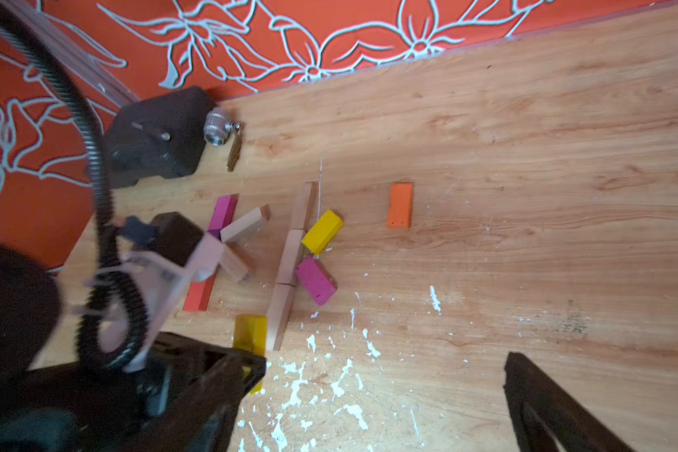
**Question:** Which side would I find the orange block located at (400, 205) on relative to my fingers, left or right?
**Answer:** Right.

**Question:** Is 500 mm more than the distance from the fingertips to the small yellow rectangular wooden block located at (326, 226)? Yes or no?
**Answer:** Yes.

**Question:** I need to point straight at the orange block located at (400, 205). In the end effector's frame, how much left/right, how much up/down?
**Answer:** 33 mm to the right and 73 mm down.

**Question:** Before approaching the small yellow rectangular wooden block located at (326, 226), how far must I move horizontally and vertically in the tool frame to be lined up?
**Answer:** 72 mm to the left and 107 mm down.

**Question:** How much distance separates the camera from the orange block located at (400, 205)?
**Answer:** 379 mm.

